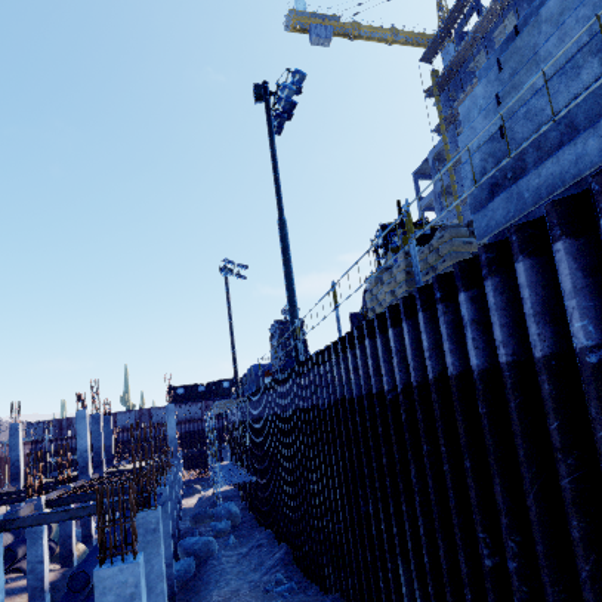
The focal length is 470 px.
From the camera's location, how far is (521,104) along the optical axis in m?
5.14

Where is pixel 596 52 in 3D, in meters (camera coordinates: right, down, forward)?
(2.67, -2.22, 4.19)

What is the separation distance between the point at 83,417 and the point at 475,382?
29.9m

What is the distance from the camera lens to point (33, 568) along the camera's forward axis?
19.0 m

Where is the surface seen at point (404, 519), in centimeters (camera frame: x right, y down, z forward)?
(161, 336, 692)

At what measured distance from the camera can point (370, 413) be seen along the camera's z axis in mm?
8137

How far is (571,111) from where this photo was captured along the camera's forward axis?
4.50 meters

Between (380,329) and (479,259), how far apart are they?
2.87 meters

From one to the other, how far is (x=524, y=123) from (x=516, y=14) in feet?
134

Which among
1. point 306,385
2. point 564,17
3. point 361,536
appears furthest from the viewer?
point 306,385

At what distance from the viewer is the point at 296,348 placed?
1660 cm

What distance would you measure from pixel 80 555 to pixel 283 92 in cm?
2679

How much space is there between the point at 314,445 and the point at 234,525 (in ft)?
50.5

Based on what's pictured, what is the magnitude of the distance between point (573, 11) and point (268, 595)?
1458 centimetres

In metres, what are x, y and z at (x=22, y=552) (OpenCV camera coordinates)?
(-13.45, 12.38, 23.59)

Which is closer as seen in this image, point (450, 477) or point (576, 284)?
point (576, 284)

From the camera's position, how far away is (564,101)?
4.56 m

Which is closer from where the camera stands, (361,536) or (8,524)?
(361,536)

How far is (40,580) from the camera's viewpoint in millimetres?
18936

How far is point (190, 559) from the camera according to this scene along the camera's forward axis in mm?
18661

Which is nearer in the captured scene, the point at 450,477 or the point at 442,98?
the point at 450,477

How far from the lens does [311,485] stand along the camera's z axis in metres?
12.5

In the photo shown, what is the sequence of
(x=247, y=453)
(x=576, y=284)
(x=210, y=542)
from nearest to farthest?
1. (x=576, y=284)
2. (x=210, y=542)
3. (x=247, y=453)
